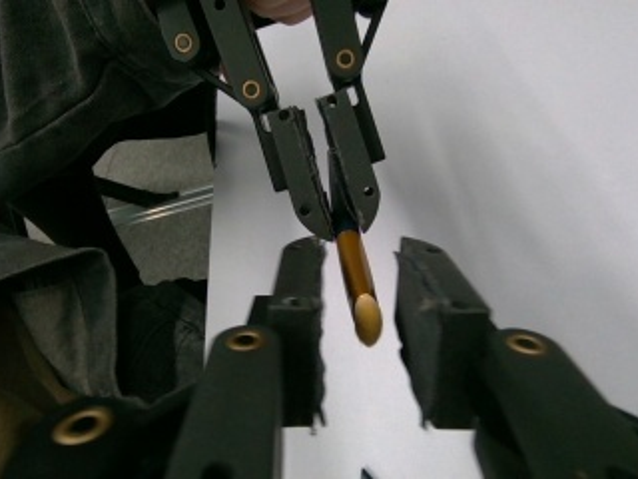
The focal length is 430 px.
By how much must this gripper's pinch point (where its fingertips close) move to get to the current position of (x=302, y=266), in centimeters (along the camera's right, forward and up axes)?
(-1.2, -2.4, 0.1)

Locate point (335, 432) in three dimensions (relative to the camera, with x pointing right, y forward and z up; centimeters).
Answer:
(0.8, 20.1, -8.9)

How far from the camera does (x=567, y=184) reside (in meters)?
0.251

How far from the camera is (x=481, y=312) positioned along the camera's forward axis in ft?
0.229

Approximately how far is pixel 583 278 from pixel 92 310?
0.314 m

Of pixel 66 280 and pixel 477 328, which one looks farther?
pixel 66 280

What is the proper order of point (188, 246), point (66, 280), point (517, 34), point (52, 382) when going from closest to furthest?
point (52, 382)
point (66, 280)
point (517, 34)
point (188, 246)

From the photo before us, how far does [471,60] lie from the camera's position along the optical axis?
0.345 m

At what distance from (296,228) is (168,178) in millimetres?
1101

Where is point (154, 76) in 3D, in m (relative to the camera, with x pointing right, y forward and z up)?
(-0.104, 0.271, 0.102)

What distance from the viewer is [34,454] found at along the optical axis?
5.1cm

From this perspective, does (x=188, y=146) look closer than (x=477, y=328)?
No

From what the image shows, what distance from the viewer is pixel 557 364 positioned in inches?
2.52

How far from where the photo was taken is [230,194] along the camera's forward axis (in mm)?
316

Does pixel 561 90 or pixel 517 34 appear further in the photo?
pixel 517 34

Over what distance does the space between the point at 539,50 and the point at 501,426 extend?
35.0cm

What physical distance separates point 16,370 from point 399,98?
335 millimetres

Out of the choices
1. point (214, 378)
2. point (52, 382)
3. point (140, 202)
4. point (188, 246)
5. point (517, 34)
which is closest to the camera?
point (214, 378)

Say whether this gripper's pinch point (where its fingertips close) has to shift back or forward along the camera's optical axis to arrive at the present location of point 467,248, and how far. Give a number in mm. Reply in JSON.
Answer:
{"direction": "forward", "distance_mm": 130}

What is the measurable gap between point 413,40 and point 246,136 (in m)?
0.173

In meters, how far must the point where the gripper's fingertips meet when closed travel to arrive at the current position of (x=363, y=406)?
0.118

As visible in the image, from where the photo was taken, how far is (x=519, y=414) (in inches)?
2.26

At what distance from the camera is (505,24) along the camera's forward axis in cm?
36.3

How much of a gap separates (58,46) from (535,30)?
1.134 feet

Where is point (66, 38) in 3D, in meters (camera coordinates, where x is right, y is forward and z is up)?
(-0.146, 0.248, 0.116)

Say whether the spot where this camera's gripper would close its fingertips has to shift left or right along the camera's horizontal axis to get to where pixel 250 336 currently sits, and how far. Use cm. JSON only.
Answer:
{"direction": "left", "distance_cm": 1.9}

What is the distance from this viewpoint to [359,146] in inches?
4.95
